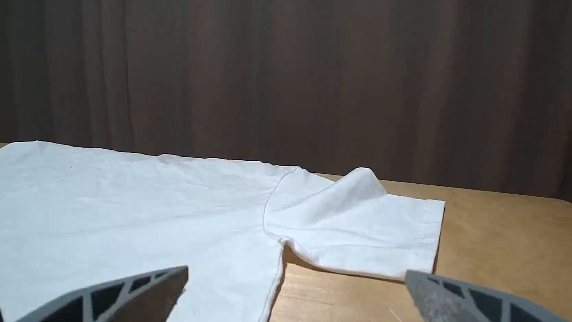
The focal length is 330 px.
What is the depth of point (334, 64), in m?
0.962
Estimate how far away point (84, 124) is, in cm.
114.8
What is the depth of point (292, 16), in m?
0.935
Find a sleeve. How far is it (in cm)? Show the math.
Location: (345, 226)
Edges: (265, 207), (440, 233)
Size in the image = √((440 − 265)² + (233 − 207)²) = 177 px
Physical size ≈ 17.5 cm
Distance from the camera = focal length × physical size ÷ size in the image = 330 × 17.5 ÷ 177 = 32.6 cm
